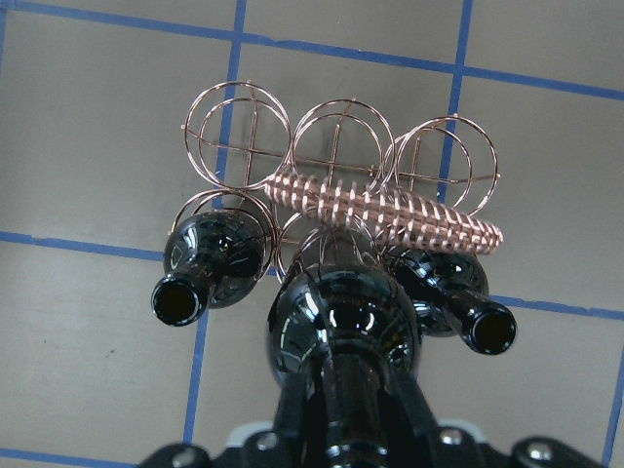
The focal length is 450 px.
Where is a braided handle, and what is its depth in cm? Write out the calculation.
Location: (390, 205)
Endpoints: (267, 177), (497, 246)
Size in the image = sqrt((497 - 267)^2 + (246 - 177)^2) = 240 px
Actual size: about 9.2 cm
Depth = focal length * actual size / size in the image = 450 * 9.2 / 240 = 17.2 cm
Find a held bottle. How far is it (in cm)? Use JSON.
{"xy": [341, 331], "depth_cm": 17.9}
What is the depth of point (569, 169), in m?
0.488
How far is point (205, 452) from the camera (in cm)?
10.4
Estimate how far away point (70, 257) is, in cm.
47.8
